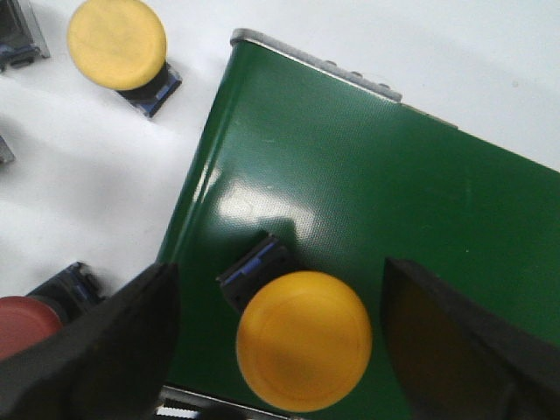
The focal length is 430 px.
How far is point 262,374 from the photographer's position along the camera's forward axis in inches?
4.64

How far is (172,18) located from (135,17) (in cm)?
8.2

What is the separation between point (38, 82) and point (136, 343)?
0.668 ft

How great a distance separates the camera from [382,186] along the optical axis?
0.652 feet

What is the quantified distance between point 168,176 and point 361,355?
0.166 m

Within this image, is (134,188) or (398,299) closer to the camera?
(398,299)

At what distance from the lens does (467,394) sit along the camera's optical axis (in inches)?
3.06

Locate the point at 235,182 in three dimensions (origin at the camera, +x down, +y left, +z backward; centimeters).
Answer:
(-0.4, 2.0, -18.8)

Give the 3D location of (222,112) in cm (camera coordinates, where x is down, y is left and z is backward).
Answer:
(-3.4, 2.6, -18.9)

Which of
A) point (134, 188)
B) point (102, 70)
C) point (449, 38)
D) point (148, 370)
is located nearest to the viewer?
point (148, 370)

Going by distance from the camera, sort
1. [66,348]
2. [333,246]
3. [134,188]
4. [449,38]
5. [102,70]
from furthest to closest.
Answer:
[449,38] → [134,188] → [333,246] → [102,70] → [66,348]

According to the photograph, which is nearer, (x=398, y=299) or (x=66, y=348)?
(x=66, y=348)

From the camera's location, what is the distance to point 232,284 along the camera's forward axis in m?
0.173

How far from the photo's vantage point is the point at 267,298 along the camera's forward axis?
0.397 feet

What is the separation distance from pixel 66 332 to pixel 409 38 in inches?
10.39

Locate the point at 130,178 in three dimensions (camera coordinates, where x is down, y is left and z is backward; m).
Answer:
(-0.007, 0.086, -0.247)

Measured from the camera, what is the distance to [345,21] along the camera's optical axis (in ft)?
0.884

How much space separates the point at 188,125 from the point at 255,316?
159 millimetres

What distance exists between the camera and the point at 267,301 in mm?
120

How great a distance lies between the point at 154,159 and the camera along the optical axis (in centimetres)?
25.0

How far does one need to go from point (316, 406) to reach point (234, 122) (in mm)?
116

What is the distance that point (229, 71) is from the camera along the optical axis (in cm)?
19.2

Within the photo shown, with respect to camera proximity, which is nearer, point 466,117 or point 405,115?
point 405,115
